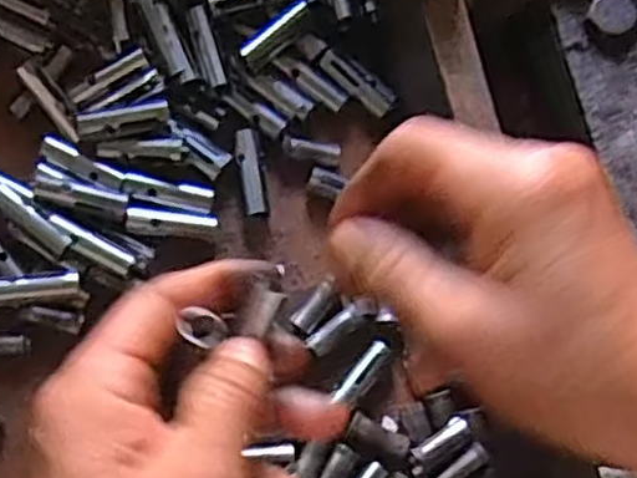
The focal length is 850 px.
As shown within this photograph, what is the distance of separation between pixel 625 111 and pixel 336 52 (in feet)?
0.398

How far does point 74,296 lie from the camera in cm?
32.7

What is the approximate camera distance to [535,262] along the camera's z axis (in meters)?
0.231

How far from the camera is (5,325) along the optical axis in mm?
326

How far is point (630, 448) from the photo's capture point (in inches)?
9.15

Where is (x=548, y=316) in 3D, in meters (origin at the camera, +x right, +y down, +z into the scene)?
(0.060, 0.021, 0.230)

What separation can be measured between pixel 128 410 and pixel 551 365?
114 millimetres

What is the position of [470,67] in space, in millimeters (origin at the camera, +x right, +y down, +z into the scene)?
(57, -64, 333)

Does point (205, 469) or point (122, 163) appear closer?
point (205, 469)

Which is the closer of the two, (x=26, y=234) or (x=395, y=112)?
(x=26, y=234)

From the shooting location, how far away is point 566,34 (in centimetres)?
36.8

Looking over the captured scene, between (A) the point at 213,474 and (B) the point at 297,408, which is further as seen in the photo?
(B) the point at 297,408

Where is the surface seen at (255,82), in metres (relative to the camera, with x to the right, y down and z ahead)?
(-0.027, -0.065, 0.366)

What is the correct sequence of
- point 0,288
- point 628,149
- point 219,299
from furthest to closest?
point 628,149, point 0,288, point 219,299

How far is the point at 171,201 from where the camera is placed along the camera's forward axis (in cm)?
35.0

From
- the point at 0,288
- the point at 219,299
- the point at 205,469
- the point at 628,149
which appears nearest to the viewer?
the point at 205,469

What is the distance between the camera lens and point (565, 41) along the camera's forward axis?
14.51 inches

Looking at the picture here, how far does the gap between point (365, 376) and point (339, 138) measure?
0.337 feet

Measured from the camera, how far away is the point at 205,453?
0.216 m

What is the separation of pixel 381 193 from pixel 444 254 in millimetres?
28

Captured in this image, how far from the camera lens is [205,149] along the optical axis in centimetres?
35.6

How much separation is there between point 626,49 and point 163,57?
18.9 cm
